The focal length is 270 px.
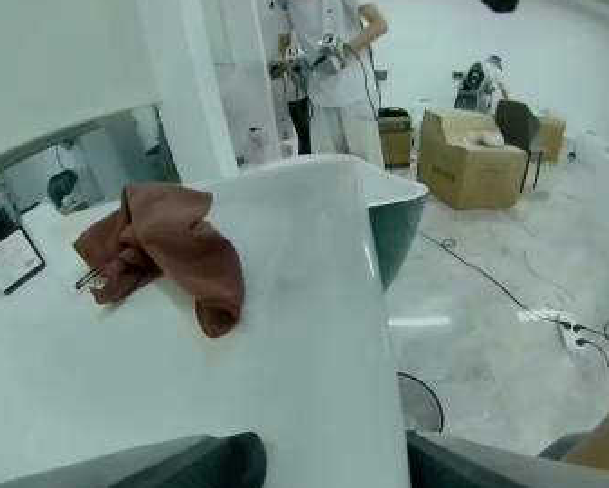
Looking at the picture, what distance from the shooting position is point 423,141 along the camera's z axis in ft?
7.577

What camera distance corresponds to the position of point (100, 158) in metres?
1.124

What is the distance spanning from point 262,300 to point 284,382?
0.059 metres

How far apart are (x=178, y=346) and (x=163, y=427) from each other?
53mm

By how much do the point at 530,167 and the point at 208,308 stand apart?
11.983ft

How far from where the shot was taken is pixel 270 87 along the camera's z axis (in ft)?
6.224

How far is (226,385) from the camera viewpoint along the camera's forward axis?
118 millimetres

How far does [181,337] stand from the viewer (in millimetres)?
144

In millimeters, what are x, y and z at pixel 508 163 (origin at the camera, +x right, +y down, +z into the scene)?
(1502, -670, 1785)

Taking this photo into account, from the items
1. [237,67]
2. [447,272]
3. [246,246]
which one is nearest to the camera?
[246,246]

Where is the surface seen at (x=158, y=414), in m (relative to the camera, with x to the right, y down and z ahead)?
(-0.066, 0.072, 0.096)

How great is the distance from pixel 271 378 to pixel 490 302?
4.452 feet

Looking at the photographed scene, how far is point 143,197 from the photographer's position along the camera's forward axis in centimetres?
21.7

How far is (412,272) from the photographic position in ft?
4.479

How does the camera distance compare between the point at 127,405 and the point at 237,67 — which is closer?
the point at 127,405

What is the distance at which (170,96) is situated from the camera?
100.0cm

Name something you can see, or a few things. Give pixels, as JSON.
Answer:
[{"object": "person", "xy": [311, 9]}]

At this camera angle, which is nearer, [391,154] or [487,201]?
[487,201]
